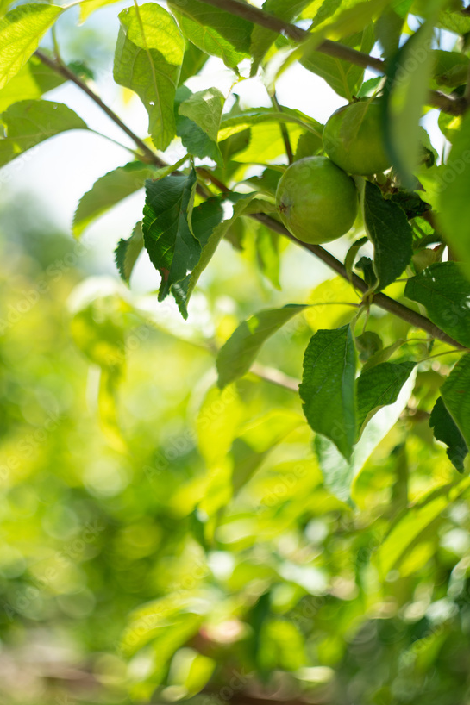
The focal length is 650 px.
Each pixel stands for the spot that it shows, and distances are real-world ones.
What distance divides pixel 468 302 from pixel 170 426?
6.92ft

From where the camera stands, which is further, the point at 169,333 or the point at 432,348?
the point at 169,333

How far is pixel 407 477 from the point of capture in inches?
27.4

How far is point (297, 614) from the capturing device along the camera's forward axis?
1.33 meters

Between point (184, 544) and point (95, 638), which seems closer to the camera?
point (184, 544)

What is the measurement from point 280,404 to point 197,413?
0.17 metres

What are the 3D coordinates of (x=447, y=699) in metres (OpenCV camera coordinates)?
(0.56, 0.92, 1.78)

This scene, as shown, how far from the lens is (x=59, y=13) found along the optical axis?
43 cm

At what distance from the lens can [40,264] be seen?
20.0ft

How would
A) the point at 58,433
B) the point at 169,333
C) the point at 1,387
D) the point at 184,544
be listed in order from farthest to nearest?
the point at 1,387
the point at 58,433
the point at 184,544
the point at 169,333

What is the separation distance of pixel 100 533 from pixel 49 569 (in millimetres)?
233

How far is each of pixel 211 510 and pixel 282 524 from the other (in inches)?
7.2

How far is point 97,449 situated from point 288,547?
4.75 feet

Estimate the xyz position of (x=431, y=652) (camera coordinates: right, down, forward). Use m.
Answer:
(0.26, 0.40, 0.90)

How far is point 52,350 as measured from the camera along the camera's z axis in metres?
3.03

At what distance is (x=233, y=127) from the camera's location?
472mm

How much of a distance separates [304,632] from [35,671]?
6.39 ft

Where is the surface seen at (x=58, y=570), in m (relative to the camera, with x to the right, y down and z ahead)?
(-0.71, 0.87, 2.65)

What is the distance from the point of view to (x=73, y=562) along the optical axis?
2679 mm

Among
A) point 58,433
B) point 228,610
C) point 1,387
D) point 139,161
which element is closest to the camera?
point 139,161

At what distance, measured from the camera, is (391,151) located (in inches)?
9.2

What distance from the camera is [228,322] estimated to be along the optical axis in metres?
0.91

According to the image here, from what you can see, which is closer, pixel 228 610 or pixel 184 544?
pixel 228 610
